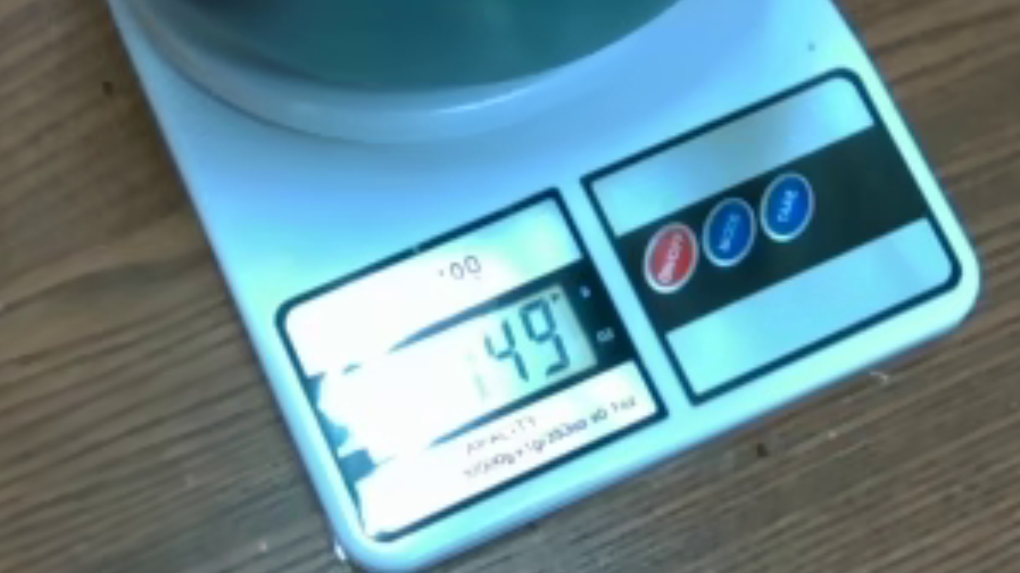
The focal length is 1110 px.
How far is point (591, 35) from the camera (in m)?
0.20
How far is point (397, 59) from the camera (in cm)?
19.9
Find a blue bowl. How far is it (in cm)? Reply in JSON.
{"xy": [479, 18], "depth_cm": 18.0}
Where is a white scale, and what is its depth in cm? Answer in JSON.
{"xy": [561, 264], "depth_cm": 23.9}
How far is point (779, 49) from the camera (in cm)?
24.9
